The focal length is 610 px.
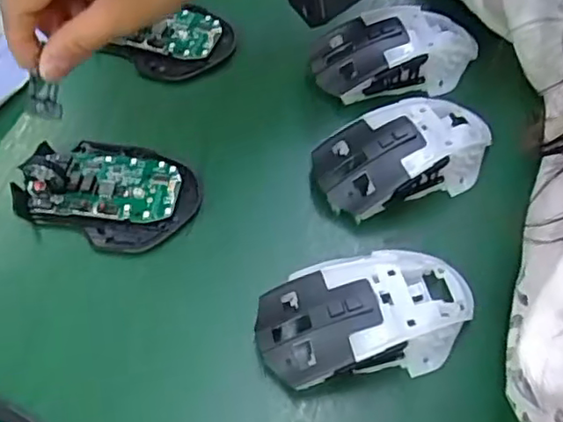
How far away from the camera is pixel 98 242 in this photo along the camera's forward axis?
368 millimetres

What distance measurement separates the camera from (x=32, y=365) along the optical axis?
33.2 cm

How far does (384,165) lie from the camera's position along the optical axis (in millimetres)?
358

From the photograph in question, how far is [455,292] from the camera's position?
0.337m

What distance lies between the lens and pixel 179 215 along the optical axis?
37.4 centimetres

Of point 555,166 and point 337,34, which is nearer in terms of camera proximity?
point 555,166

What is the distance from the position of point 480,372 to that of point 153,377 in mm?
176

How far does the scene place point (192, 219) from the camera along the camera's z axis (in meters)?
0.374

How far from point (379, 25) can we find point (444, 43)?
4.4cm

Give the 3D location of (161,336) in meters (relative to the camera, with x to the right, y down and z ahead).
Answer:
(-0.069, 0.072, 0.350)

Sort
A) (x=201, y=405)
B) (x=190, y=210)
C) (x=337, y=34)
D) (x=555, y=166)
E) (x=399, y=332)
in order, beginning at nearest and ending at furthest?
(x=555, y=166), (x=399, y=332), (x=201, y=405), (x=190, y=210), (x=337, y=34)

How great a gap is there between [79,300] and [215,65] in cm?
19.2

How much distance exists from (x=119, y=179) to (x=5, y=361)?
125 mm

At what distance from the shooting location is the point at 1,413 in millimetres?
311

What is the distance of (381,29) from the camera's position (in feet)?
1.341

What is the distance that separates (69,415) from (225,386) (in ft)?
0.278

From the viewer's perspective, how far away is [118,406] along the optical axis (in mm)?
328

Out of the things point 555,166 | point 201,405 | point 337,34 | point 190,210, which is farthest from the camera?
point 337,34

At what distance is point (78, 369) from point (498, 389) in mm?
223

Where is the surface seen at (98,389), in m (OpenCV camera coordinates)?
(-0.100, 0.097, 0.328)

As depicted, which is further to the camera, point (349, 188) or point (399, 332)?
point (349, 188)

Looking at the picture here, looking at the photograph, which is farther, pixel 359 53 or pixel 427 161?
pixel 359 53

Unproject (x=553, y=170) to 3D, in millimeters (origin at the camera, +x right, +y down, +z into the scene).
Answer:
(114, -17, 263)
